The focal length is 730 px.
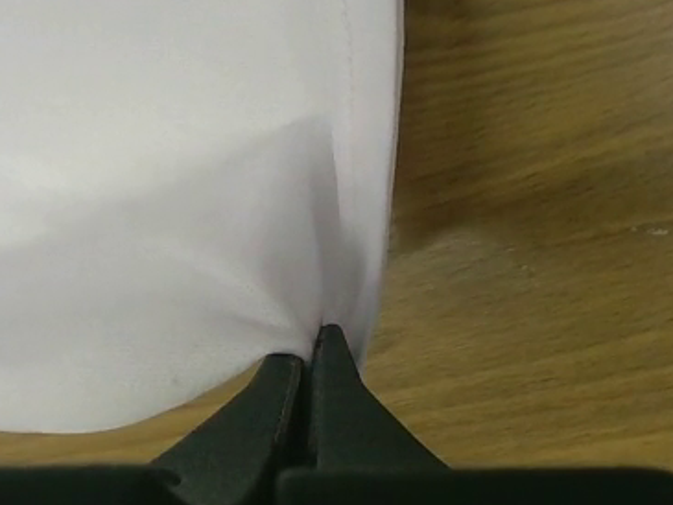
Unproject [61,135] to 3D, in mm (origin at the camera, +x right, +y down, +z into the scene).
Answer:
(-75, -32, 198)

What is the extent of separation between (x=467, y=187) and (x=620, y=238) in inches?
1.41

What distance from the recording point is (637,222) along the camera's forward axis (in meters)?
0.16

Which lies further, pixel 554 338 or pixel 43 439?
pixel 43 439

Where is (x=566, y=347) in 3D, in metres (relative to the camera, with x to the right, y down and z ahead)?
(0.057, 0.023, 0.178)

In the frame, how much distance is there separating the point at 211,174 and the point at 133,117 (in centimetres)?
2.5

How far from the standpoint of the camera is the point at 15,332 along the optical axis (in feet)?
0.77

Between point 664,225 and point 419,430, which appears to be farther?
point 419,430

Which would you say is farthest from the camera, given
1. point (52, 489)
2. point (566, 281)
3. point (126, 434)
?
point (126, 434)

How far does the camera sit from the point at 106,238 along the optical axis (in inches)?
8.12

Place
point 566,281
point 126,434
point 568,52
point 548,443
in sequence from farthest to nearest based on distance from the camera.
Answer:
point 126,434, point 548,443, point 566,281, point 568,52

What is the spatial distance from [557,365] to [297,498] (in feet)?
0.52

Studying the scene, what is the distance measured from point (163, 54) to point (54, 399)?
127 millimetres

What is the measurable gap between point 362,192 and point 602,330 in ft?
0.22

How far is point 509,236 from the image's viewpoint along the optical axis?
6.67 inches

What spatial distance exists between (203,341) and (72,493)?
0.18m

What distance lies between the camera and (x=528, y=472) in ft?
0.11

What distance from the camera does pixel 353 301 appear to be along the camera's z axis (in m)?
0.18

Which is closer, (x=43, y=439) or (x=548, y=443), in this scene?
(x=548, y=443)

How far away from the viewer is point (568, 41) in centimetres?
14.6

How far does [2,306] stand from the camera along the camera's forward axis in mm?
230

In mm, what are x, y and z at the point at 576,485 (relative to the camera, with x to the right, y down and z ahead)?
(11, 11, 33)

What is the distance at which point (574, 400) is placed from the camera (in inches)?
7.24
